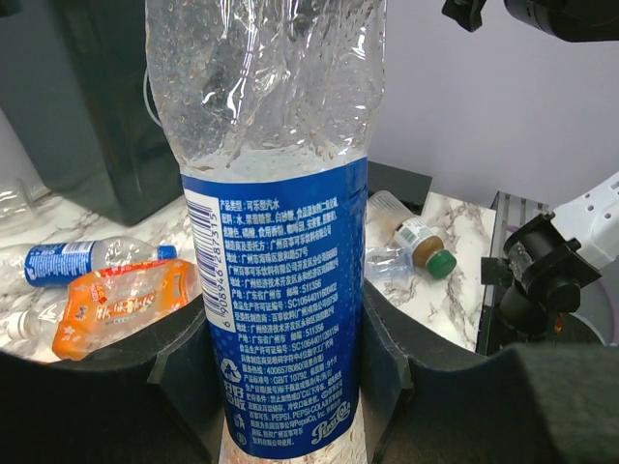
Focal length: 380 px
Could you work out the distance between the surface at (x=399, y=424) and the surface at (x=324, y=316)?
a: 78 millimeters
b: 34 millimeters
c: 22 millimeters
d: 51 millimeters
b
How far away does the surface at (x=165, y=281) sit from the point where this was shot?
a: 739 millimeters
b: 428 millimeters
b
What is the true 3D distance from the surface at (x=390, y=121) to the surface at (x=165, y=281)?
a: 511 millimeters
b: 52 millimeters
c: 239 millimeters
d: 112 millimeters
a
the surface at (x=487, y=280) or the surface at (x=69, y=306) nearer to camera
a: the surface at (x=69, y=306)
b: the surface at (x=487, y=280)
a
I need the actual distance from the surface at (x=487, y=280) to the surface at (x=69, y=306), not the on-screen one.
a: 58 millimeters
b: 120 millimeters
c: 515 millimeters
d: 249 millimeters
c
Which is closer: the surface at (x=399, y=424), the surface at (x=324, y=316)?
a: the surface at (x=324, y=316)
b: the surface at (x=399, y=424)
b
